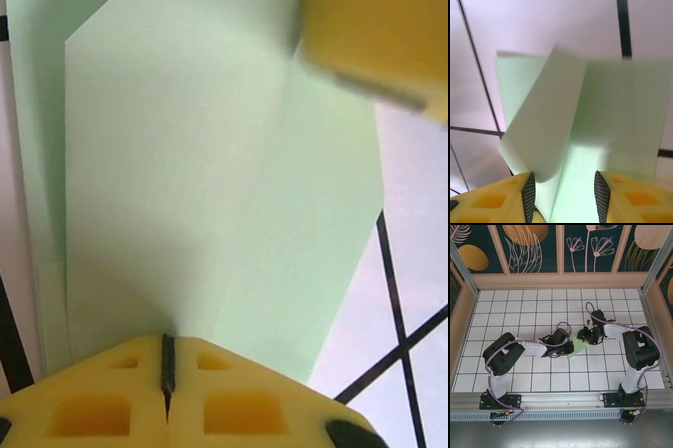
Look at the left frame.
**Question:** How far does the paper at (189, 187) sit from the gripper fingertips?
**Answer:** 3.3 cm

